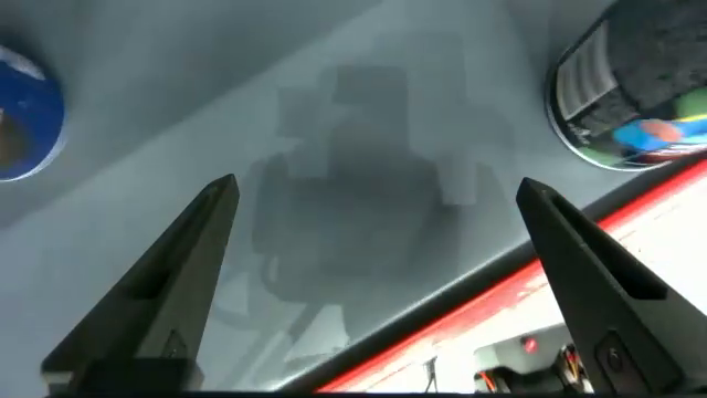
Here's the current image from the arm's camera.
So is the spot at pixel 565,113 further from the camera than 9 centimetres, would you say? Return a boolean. True
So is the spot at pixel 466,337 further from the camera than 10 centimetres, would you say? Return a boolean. True
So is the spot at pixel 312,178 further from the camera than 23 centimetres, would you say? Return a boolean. False
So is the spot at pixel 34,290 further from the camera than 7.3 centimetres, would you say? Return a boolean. True
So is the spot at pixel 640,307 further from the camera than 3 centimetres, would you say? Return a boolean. True
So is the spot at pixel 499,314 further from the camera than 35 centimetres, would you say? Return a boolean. False
